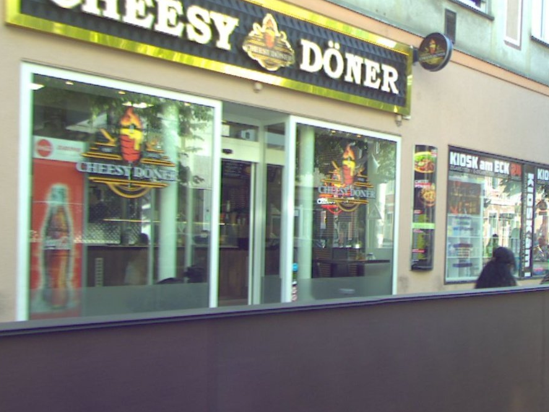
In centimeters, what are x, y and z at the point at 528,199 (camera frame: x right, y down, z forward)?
(502, -11, 1214)

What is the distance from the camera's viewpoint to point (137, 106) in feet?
21.8

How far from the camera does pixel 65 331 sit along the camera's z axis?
20.3 ft

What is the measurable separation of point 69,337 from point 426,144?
20.5ft

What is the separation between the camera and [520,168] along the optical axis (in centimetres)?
1202

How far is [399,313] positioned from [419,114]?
308 centimetres

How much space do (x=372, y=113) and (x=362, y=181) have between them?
1.00 m

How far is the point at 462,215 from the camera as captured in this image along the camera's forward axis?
1088cm

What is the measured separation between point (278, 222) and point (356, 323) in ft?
12.6

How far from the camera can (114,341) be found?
21.3ft

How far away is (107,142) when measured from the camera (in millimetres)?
6424

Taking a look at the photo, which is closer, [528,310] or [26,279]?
[528,310]

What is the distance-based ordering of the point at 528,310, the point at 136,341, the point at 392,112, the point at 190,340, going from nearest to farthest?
the point at 528,310, the point at 136,341, the point at 190,340, the point at 392,112

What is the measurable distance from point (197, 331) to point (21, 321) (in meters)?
2.02

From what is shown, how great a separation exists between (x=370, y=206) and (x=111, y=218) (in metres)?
4.28

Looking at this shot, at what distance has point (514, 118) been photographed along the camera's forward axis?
11.8 m

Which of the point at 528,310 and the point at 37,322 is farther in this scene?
the point at 37,322

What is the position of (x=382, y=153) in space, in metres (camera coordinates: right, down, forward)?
(1.75, -0.80, 9.94)

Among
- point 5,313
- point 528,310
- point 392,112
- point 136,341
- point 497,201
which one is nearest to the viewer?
point 528,310

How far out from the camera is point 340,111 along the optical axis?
878 cm

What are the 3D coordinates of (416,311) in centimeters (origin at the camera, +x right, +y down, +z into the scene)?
(231, 164, 986)

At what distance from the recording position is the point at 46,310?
6.06 metres

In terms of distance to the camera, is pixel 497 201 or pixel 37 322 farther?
pixel 497 201
